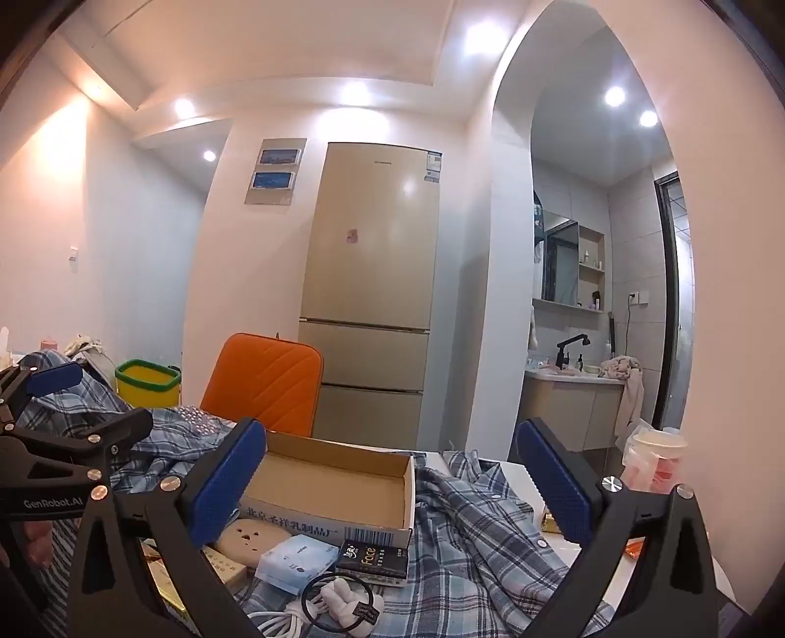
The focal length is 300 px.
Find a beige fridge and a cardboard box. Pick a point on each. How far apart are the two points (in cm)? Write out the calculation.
Beige fridge: pixel (372, 251), depth ≈ 117.9 cm
Cardboard box: pixel (333, 492), depth ≈ 36.0 cm
Difference across the image ≈ 53.7 cm
Depth difference = 117.9 - 36.0 = 81.9 cm
Distance = √(difference across the image² + depth difference²) = √(53.7² + 81.9²) = 97.9 cm
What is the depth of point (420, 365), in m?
1.20
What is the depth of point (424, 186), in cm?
119.2
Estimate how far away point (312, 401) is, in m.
0.59
